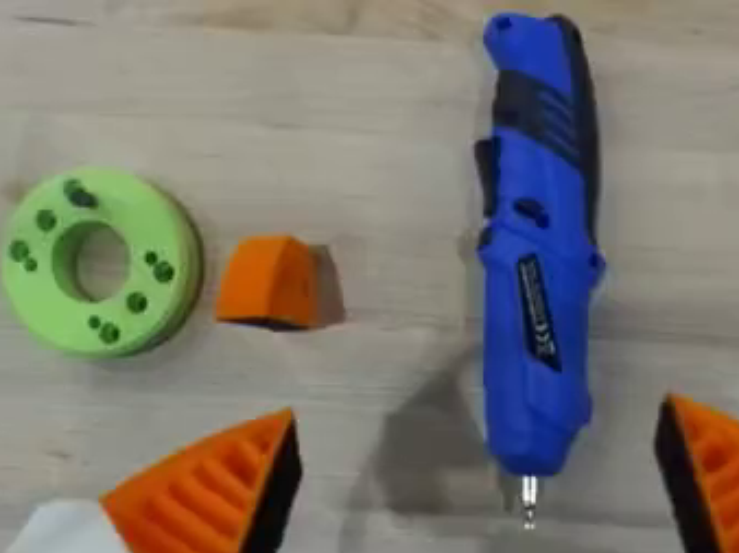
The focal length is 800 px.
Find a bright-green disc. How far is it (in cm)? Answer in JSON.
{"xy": [90, 197], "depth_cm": 37.0}
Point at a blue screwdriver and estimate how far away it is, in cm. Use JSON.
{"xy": [538, 154], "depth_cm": 34.5}
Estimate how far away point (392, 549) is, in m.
0.39
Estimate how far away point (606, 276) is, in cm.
38.3
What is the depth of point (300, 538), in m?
0.39
